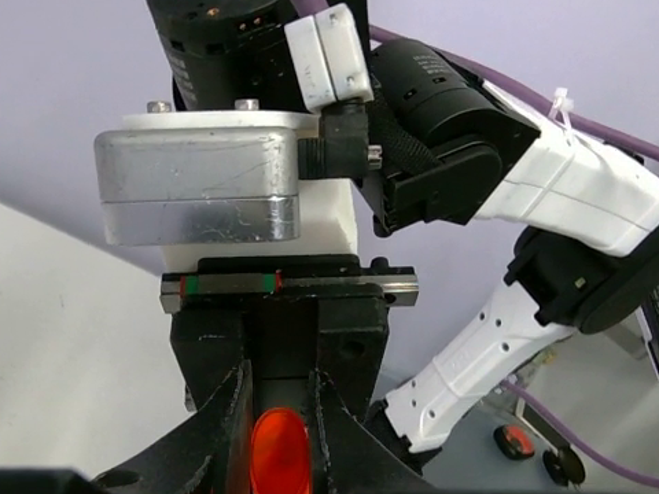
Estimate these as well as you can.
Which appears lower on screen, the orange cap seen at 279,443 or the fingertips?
The orange cap seen at 279,443.
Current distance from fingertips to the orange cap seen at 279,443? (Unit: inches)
0.8 in.
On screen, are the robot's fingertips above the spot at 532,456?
Yes.
